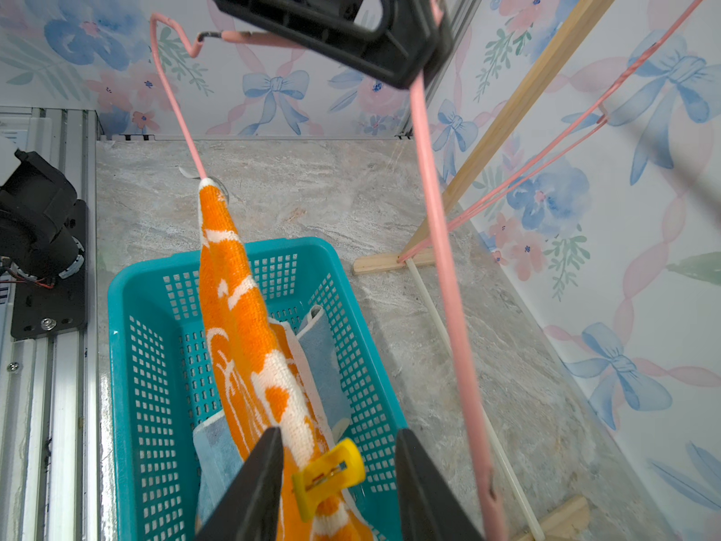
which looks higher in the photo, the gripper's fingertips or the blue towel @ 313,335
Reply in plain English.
The blue towel @ 313,335 is higher in the photo.
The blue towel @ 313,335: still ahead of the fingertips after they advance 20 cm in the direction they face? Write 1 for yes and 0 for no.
1
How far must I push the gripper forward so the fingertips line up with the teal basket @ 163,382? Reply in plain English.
Looking down the gripper's axis, the fingertips are behind the teal basket @ 163,382 by 20.1 cm.
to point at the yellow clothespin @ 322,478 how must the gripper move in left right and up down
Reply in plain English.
The horizontal and vertical correction to target the yellow clothespin @ 322,478 is 0.8 cm to the left and 0.2 cm down.
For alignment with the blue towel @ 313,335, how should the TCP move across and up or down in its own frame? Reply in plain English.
The sideways and vertical offset from the gripper's axis to the blue towel @ 313,335 is 4.6 cm to the left and 15.6 cm down.
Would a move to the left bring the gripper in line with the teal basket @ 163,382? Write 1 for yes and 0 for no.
1
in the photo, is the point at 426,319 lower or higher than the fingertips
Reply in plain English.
The point at 426,319 is higher in the photo.
